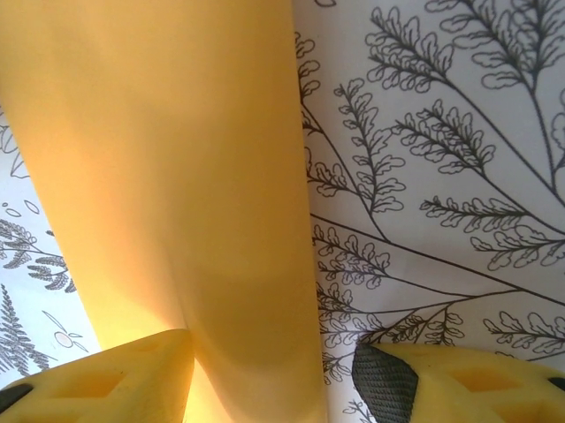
<question>What distance separates the point at x=425, y=336 from the camera?</question>
<answer>7.9 cm</answer>
<question>What's the depth to the point at x=164, y=339?</question>
<answer>8.2 cm</answer>
<question>Which is closest to the camera between the point at x=163, y=92 and the point at x=187, y=311?</question>
<answer>The point at x=163, y=92</answer>
<question>what depth is the point at x=292, y=202 at</question>
<answer>7.2 cm</answer>
<question>please estimate depth for the point at x=318, y=75</question>
<answer>6.3 cm</answer>
<question>What's the as-the-crow-flies distance from the point at x=187, y=311 to the point at x=140, y=359?</question>
<answer>2.1 cm</answer>
<question>In the actual world, the point at x=163, y=92 is how far from the point at x=425, y=336?</question>
<answer>7.8 cm</answer>
<question>how far the point at x=164, y=339 from the point at x=318, y=75</question>
<answer>6.8 cm</answer>
